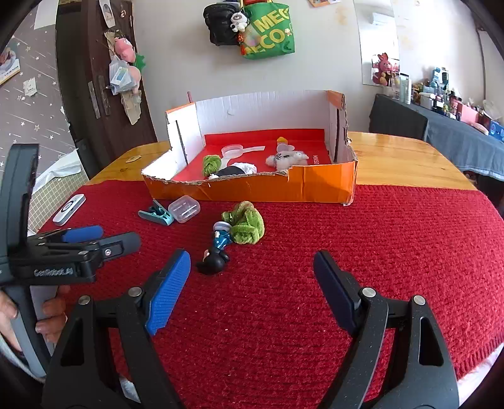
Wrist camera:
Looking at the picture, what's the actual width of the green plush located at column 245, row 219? 0.032 m
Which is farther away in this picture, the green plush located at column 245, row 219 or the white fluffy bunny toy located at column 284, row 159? The white fluffy bunny toy
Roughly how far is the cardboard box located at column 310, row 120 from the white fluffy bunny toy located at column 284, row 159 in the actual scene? 0.131 m
